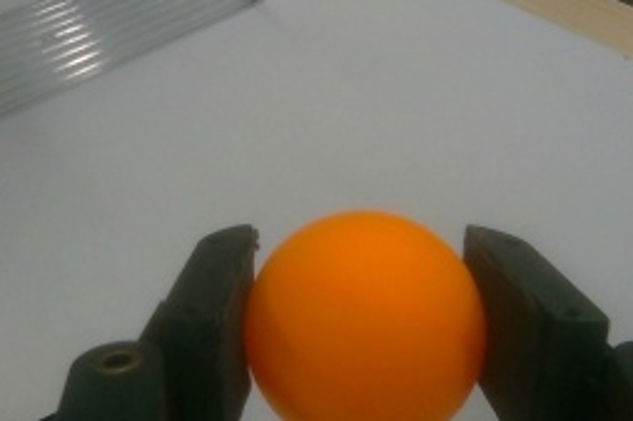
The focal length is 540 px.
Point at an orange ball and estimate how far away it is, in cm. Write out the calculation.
Position in the image: (365, 312)
Endpoints: (280, 247), (450, 416)
Size in the image = √((450 - 280)² + (416 - 247)²) = 240 px
Real size ≈ 3.6 cm
Depth = focal length · real size / size in the image = 540 · 3.6 / 240 = 8.1 cm
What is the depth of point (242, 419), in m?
0.181
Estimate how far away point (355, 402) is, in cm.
7.6
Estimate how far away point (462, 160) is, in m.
0.257
